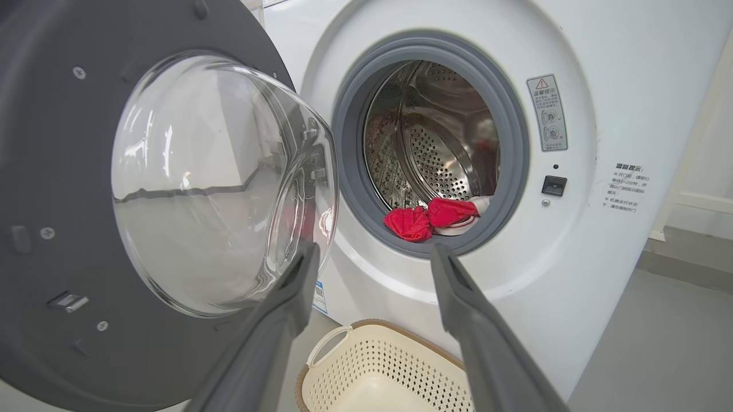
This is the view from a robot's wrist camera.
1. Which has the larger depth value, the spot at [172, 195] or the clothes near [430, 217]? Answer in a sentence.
Of the pair the spot at [172, 195] and the clothes near [430, 217], the one farther out is the clothes near [430, 217].
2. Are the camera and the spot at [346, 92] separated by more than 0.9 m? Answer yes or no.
No.
